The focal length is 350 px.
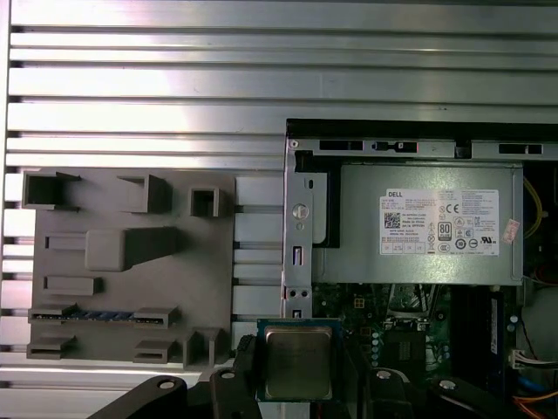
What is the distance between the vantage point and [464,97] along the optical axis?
1.257ft

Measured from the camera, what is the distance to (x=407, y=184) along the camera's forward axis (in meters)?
0.22

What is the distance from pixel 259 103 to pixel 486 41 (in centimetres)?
26.5

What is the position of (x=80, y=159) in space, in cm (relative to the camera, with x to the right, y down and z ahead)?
(-22.4, -6.1, 38.5)

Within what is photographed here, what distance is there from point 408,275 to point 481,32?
0.33 meters

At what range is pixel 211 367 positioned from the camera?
33.3cm

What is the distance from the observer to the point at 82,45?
388mm

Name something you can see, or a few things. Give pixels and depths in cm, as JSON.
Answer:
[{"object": "cpu", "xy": [296, 360], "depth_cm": 14.9}]

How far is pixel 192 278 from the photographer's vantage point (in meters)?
0.37

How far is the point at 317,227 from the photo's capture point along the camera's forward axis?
210 millimetres

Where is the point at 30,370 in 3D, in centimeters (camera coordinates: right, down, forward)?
(-27.6, 17.4, 37.8)

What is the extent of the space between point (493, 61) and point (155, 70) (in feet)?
1.25

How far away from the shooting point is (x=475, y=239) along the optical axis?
22.1 centimetres

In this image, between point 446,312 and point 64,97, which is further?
point 64,97

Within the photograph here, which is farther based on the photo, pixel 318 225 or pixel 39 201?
pixel 39 201

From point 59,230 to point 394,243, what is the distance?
35.0 centimetres

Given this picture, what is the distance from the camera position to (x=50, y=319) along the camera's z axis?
348 millimetres

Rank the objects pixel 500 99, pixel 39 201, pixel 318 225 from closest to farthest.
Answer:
pixel 318 225 < pixel 39 201 < pixel 500 99
